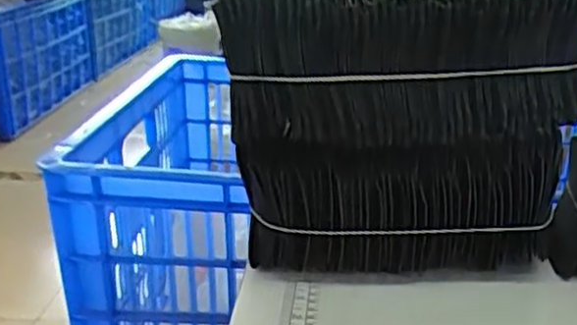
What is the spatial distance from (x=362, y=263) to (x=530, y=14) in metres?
0.213

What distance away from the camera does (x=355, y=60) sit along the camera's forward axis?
430 millimetres

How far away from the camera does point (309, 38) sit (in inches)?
16.90

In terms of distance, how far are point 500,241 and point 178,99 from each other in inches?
25.60

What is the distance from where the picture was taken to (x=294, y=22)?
43.2 cm

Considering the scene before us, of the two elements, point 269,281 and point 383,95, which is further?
point 269,281

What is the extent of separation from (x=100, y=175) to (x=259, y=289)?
19.6 cm

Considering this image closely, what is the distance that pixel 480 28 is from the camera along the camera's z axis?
43.7 cm

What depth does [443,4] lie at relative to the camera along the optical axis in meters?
0.430

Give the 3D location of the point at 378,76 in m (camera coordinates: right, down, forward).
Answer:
(0.057, -0.055, 0.438)

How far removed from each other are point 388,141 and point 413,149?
0.019 metres

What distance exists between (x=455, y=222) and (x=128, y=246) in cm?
32.0

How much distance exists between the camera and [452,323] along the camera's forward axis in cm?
45.7

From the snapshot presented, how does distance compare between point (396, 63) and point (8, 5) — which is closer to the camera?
point (396, 63)

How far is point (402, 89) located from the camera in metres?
0.454

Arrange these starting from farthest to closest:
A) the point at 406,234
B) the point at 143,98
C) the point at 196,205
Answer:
the point at 143,98
the point at 196,205
the point at 406,234

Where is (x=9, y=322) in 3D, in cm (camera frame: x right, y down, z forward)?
(-64.8, 38.1, 172.4)

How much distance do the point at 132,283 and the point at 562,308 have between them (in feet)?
1.301

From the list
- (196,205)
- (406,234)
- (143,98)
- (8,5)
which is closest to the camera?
(406,234)

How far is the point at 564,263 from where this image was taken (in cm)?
50.7

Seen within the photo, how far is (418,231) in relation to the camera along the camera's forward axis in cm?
47.1

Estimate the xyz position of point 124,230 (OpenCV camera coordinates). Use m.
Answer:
(-0.145, 0.062, 0.647)

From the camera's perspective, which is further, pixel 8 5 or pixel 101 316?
pixel 8 5
